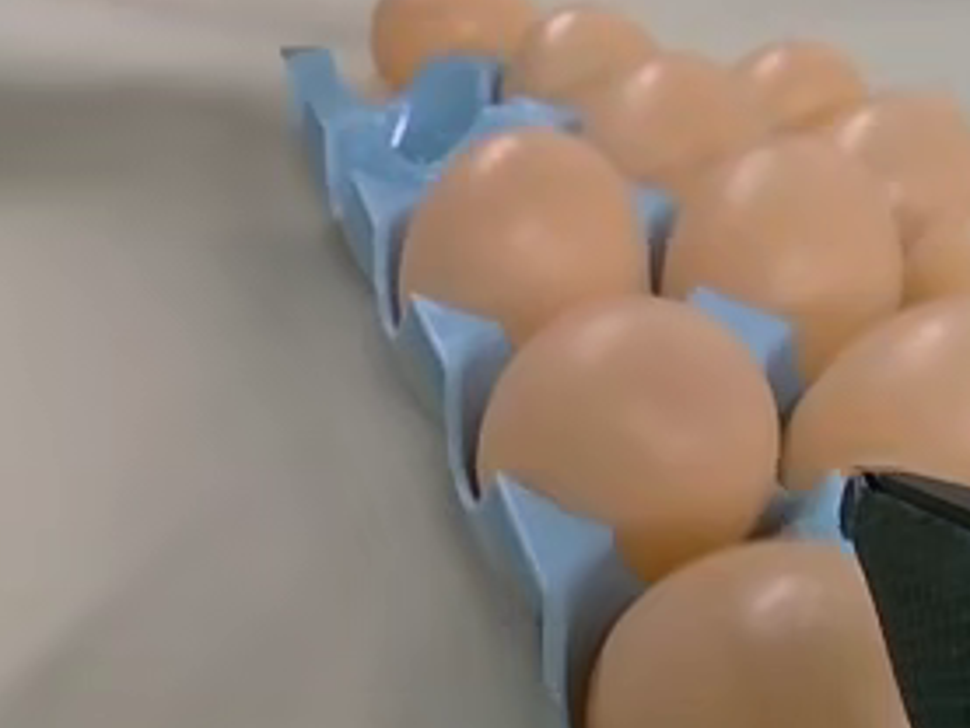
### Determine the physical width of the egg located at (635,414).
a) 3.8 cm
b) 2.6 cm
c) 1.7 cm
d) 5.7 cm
a

